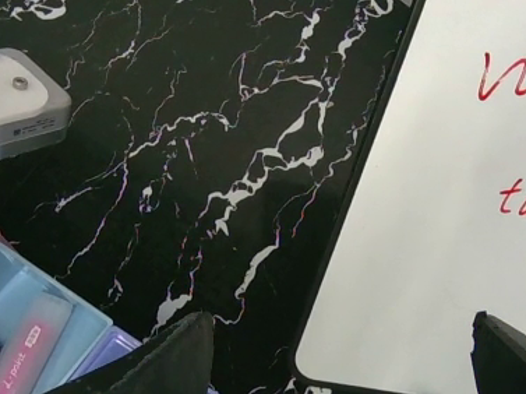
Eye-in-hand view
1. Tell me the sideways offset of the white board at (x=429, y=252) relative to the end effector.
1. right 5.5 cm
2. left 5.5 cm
1.
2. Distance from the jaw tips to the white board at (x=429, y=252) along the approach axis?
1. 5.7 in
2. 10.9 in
1.
